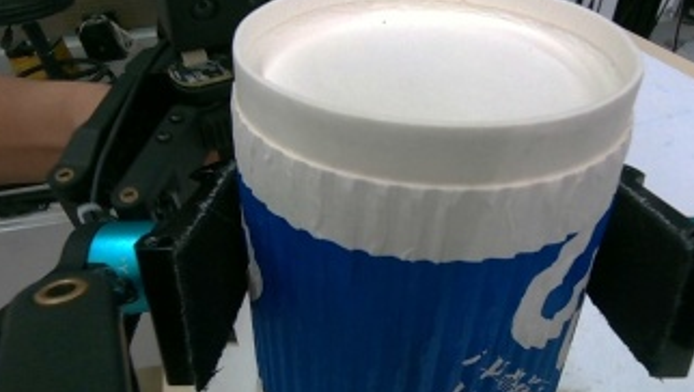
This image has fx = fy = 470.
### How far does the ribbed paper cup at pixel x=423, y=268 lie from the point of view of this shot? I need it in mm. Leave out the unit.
64

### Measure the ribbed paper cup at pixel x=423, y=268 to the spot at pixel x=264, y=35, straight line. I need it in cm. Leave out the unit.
4.8

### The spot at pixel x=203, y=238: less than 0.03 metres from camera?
No.

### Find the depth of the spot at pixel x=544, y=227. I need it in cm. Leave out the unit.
6.3

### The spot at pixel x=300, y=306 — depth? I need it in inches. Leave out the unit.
3.0

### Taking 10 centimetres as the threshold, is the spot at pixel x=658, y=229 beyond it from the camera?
No.

